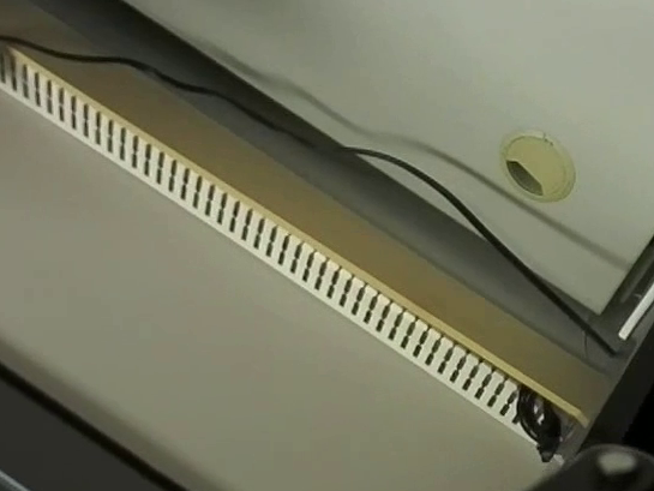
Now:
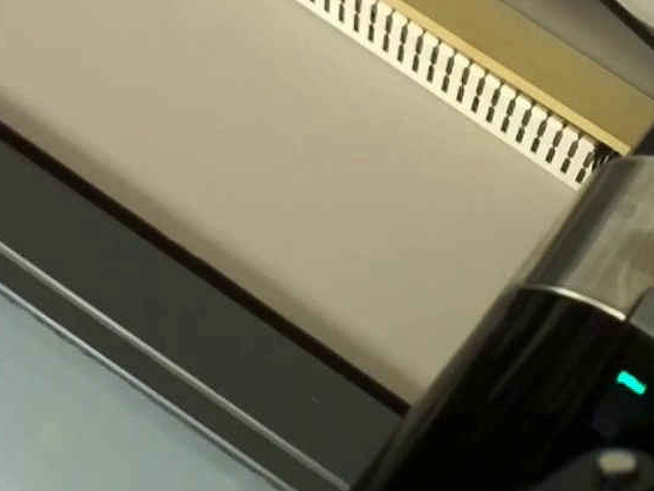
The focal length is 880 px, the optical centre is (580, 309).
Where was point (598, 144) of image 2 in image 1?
[520, 385]
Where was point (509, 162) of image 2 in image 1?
[444, 398]
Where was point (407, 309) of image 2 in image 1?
out of view
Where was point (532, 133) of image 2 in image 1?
[465, 375]
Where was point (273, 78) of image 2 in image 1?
[245, 327]
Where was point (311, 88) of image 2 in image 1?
[278, 336]
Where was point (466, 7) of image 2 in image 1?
[412, 274]
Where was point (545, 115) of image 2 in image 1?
[477, 362]
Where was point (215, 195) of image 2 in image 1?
[196, 428]
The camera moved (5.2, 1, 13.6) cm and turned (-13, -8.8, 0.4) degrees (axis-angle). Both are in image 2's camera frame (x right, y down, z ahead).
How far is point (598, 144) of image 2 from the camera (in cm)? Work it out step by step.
In image 1: (520, 385)
Lens distortion: small
Without the rotation = (520, 385) rotated by (13, 8.8, -0.4) degrees = (656, 184)
Parallax in x = 656 - 598 = 58 px
Pixels from centre = 656 - 580 = 76 px
Depth = (focal length * move right - pixels from centre * move ahead) / parallax = (880 * 5.2 - 76 * 13.6) / 58 = (4576 - 1033.6) / 58 = 3542.4 / 58 = 61.1 cm
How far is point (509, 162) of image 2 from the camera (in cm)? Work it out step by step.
In image 1: (444, 398)
Lens distortion: small
Without the rotation = (444, 398) rotated by (13, 8.8, -0.4) degrees = (581, 198)
Parallax in x = 581 - 509 = 72 px
Pixels from centre = 581 - 580 = 1 px
Depth = (focal length * move right - pixels from centre * move ahead) / parallax = (880 * 5.2 - 1 * 13.6) / 72 = (4576 - 13.6) / 72 = 4562.4 / 72 = 63.4 cm
